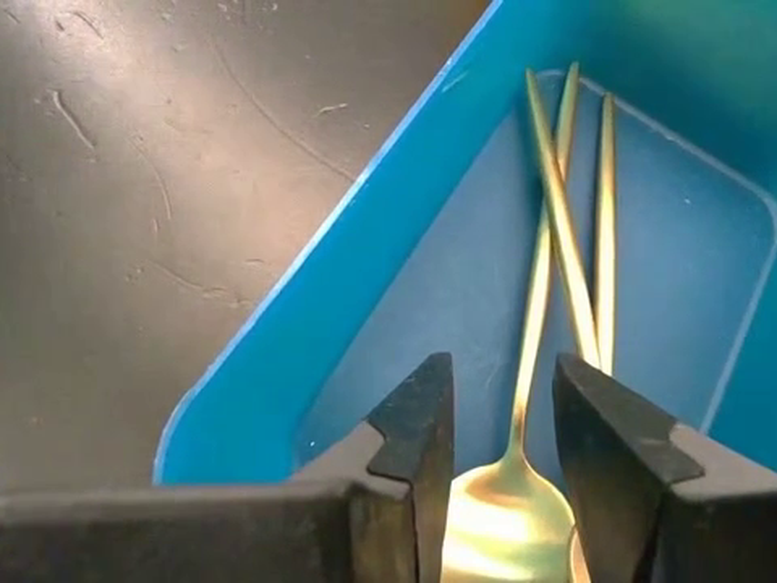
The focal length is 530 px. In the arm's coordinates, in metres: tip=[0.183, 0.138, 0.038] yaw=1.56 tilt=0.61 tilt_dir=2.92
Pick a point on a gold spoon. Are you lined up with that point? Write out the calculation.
Gold spoon: pixel (606, 289)
Spot straight below the gripper: (466, 392)
Gap right in the picture ≈ 0.045 m
Gap up in the picture ≈ 0.032 m
Picture right, in the arm's axes = (cos(yaw), sin(yaw)) = (cos(1.56), sin(1.56)) = (0.011, 1.000)
Picture up, in the arm's axes = (-sin(yaw), cos(yaw)) = (-1.000, 0.011)
Move = gap right × picture right + gap up × picture up = 0.045 × (0.011, 1.000) + 0.032 × (-1.000, 0.011) = (-0.032, 0.045) m
Target = tip + move = (0.183, 0.138) + (-0.032, 0.045) = (0.151, 0.183) m
Distance to move = √((-0.032)² + 0.045²) = 0.055 m
Lined up (within 0.02 m)? 0.055 ≥ 0.02, so no
